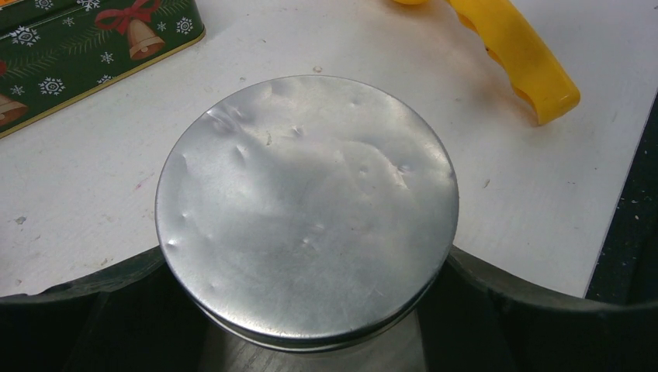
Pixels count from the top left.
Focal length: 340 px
The z-distance from the camera to pixel (84, 53) is 18.0 centimeters.
As the crow flies, the round silver can at (306, 204) to the orange scoop at (521, 54) is 16.0 centimeters.
In this image, the depth of pixel (524, 111) is roughly 19.0 centimeters.
The estimated depth of the round silver can at (306, 204) from the camera is 8.6 centimeters.
The distance between the lens and the orange scoop at (521, 54) is 17.7 centimeters.
From the camera's viewpoint, the farther of pixel (496, 101) and pixel (165, 294) is pixel (496, 101).
